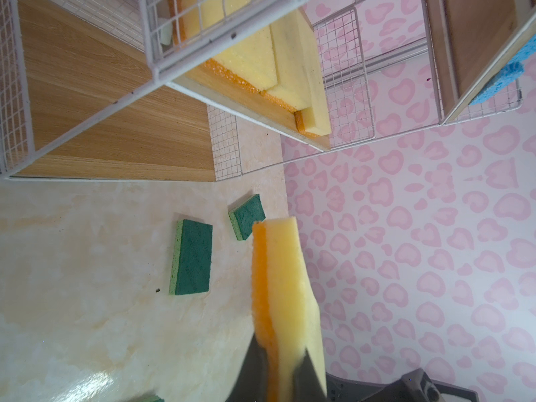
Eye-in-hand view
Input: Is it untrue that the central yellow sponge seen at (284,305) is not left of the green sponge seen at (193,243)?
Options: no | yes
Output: no
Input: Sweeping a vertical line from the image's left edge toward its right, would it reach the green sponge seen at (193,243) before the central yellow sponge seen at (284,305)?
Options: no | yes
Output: yes
